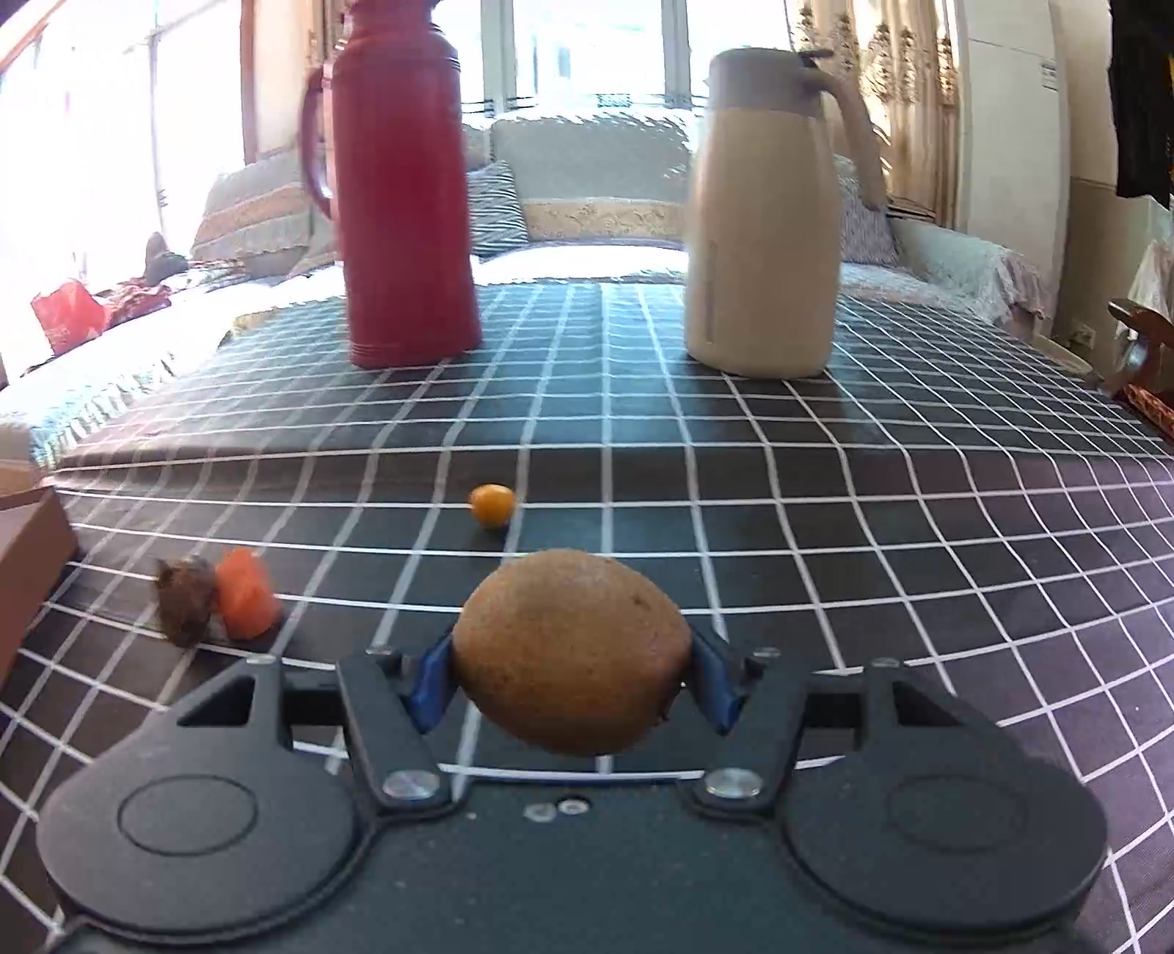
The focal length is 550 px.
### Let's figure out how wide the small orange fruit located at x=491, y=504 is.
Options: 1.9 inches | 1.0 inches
1.0 inches

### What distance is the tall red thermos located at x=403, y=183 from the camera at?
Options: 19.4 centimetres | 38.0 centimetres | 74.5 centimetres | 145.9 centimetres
38.0 centimetres

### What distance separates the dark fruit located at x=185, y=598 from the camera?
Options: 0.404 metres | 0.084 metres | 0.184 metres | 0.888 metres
0.184 metres

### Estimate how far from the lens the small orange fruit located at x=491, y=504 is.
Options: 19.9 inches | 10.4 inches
10.4 inches

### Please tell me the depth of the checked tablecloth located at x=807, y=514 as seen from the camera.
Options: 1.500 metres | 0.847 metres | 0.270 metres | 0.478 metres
0.270 metres

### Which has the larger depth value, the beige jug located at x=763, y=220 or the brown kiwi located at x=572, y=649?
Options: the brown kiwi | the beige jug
the beige jug

